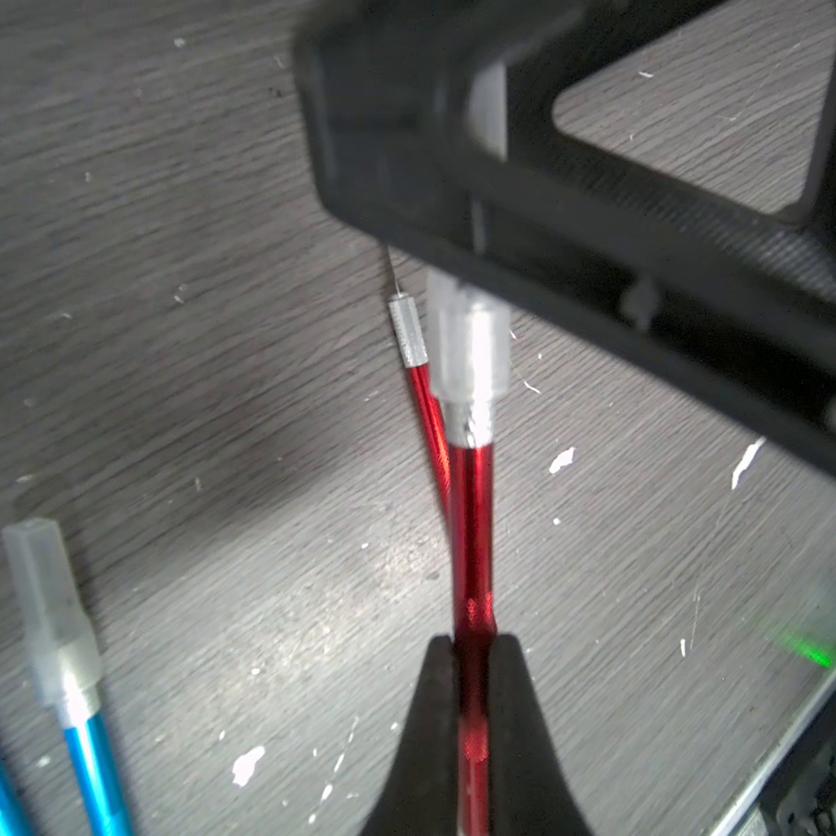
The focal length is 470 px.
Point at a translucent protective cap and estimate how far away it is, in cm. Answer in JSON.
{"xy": [59, 634], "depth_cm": 10.9}
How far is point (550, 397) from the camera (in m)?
0.175
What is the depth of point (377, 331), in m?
0.144
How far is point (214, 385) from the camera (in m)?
0.127
